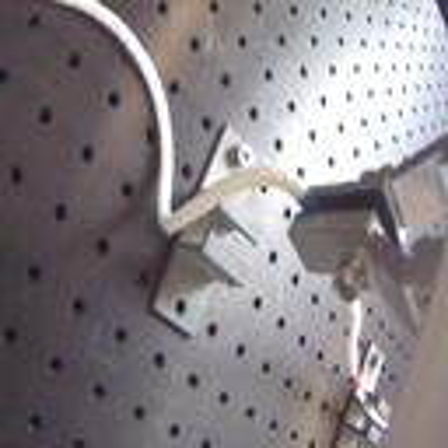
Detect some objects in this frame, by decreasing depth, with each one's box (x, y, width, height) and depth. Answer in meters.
1. metal bolt: [234, 144, 22, 24]; 0.207 m
2. grey metal bracket: [154, 126, 108, 210]; 0.175 m
3. white cable: [52, 0, 252, 234]; 0.168 m

